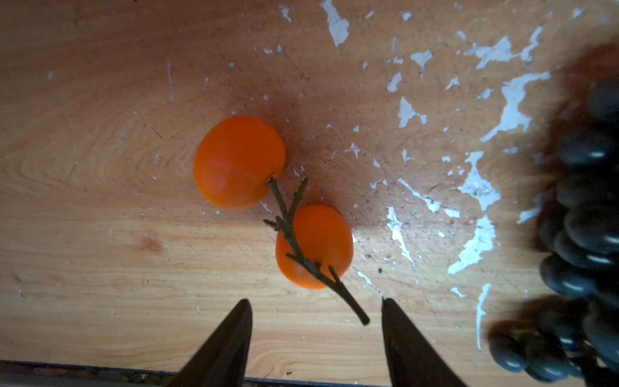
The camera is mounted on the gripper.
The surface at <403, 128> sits 114 mm from the camera.
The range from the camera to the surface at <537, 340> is 124 mm.
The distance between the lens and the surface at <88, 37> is 117 mm.
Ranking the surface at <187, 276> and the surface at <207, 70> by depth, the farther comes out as the surface at <187, 276>.
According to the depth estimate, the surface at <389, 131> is 115 mm from the camera.
